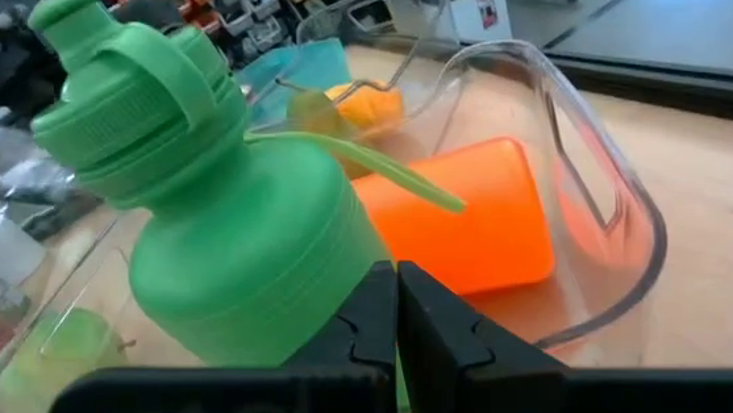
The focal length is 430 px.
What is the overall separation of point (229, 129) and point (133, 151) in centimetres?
2.2

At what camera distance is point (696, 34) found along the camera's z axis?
64.63 inches

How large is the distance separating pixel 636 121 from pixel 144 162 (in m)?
0.32

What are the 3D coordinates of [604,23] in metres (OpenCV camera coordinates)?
(1.118, -0.864, 2.017)

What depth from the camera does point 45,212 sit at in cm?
62.5

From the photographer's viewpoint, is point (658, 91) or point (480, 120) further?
point (480, 120)

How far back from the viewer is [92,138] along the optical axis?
8.7cm

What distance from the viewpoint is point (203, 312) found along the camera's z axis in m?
0.10

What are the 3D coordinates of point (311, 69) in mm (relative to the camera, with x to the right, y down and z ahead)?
(-68, -167, 513)

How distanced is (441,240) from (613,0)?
254.5cm

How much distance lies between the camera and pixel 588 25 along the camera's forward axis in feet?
6.75

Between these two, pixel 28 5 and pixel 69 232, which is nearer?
pixel 28 5

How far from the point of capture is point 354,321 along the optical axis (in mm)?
71

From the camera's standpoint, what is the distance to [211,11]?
6.947 feet

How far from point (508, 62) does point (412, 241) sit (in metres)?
0.29

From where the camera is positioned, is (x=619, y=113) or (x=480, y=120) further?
(x=480, y=120)

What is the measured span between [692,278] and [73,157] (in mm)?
244

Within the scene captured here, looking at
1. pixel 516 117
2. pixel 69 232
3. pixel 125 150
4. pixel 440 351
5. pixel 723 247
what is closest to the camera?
pixel 440 351

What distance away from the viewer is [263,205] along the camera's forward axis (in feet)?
0.35

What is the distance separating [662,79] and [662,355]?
19.5 cm

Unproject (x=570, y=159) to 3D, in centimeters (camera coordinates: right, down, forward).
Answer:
(13.9, -3.2, 29.4)

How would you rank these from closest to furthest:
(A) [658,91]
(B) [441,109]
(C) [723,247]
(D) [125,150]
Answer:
(D) [125,150]
(C) [723,247]
(A) [658,91]
(B) [441,109]

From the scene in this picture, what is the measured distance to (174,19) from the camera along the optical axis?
0.25m
